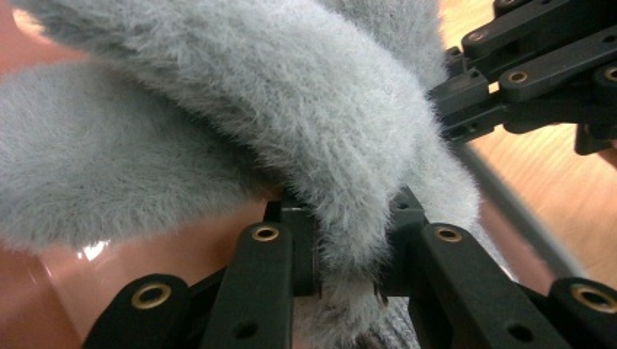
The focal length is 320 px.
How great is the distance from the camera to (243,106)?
78mm

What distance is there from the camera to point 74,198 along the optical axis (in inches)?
3.37

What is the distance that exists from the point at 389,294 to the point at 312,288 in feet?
0.07

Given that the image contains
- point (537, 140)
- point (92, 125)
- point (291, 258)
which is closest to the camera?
point (291, 258)

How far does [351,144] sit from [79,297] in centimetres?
15.3

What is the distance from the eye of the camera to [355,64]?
81mm

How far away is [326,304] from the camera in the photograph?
85 millimetres

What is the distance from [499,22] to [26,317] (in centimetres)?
23.3

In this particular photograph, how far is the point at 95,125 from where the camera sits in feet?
0.31

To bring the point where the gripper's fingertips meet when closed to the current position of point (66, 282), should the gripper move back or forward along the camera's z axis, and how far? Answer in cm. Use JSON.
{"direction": "forward", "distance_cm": 3.6}

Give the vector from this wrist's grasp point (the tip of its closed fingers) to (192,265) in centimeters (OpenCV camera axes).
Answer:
(-7.1, 4.1, 5.5)

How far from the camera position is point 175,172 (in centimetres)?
9.4

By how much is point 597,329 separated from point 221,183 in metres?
0.09

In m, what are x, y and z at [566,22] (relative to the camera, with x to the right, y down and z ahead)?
(0.091, -0.054, 0.111)

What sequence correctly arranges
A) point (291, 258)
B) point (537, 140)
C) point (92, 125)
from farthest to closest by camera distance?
point (537, 140), point (92, 125), point (291, 258)

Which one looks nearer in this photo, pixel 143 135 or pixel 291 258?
pixel 291 258

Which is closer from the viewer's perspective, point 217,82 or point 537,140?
point 217,82

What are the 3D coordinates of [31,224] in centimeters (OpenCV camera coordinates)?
(-7.2, 1.3, 8.2)

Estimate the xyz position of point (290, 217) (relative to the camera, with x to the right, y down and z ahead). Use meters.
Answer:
(-0.005, 0.011, 0.080)

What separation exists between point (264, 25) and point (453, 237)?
6.7 centimetres

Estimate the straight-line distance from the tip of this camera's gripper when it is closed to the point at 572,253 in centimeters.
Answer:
26.0

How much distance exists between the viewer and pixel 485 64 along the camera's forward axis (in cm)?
12.0

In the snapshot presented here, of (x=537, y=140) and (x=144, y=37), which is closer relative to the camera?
(x=144, y=37)

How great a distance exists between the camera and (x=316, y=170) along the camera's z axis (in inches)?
3.09

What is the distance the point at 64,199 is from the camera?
8.5 cm

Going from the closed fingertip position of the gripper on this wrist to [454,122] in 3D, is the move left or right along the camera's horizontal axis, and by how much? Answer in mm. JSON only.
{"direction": "right", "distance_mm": 37}

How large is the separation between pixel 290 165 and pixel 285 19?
3.6cm
